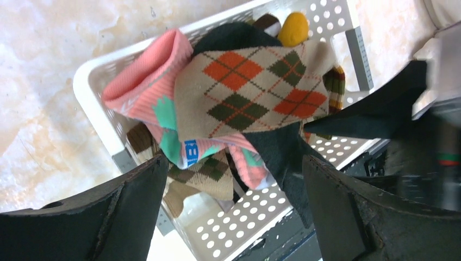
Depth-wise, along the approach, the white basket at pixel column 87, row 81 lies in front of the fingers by 1.8 inches.
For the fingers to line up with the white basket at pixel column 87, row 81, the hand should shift 3.9 inches left.
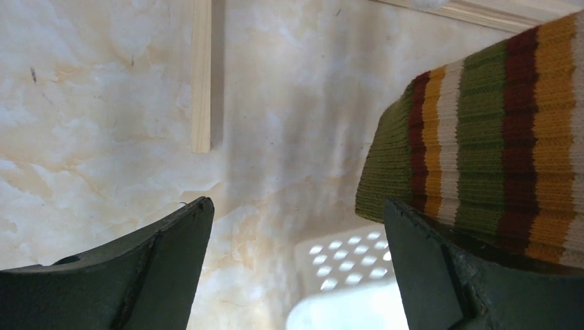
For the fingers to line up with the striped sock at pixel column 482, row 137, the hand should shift 2.6 inches right.
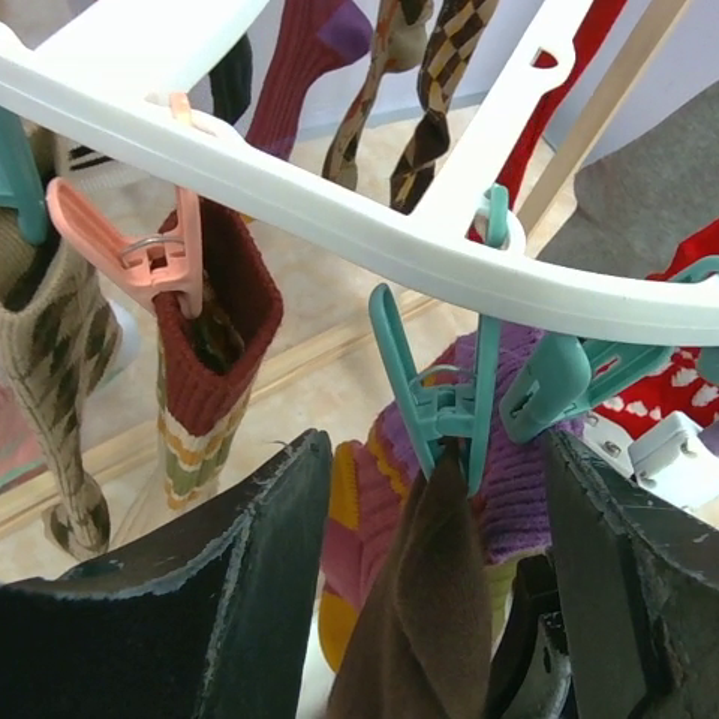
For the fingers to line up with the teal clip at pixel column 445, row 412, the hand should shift 0.1 inches right.
